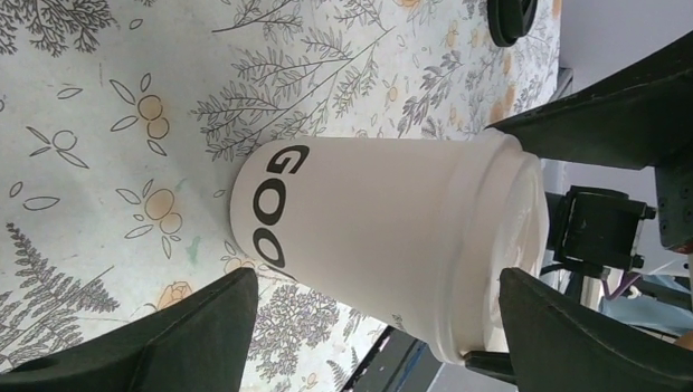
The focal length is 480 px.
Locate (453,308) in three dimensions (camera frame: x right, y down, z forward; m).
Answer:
(0.035, 0.036, 0.152)

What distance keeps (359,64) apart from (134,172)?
5.69 inches

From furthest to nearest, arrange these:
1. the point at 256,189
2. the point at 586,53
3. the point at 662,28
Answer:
the point at 586,53 → the point at 662,28 → the point at 256,189

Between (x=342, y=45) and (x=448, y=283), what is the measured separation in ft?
0.530

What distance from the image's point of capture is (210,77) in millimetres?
200

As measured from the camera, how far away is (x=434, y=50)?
34.7 cm

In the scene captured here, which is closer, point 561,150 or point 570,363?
point 570,363

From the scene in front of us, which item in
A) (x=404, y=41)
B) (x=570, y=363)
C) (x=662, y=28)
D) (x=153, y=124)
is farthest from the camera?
(x=662, y=28)

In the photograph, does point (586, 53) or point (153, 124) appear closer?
point (153, 124)

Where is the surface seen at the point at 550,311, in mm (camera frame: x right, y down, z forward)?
(45, 25, 101)

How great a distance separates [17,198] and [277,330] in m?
0.147

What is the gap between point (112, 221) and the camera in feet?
0.585

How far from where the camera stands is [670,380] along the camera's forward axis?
58 mm

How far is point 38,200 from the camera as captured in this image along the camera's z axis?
15.7 centimetres

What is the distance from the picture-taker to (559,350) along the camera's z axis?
0.095m

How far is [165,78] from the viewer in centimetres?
18.4

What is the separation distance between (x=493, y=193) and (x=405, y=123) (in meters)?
0.189

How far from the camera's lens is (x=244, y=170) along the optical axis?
219 millimetres

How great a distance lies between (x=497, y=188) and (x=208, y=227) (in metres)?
0.125

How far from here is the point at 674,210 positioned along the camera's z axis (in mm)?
180

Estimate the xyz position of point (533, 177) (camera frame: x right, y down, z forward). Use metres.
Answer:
(0.072, -0.007, 0.179)

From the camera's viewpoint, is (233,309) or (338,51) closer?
(233,309)

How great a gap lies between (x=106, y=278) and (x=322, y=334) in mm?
151
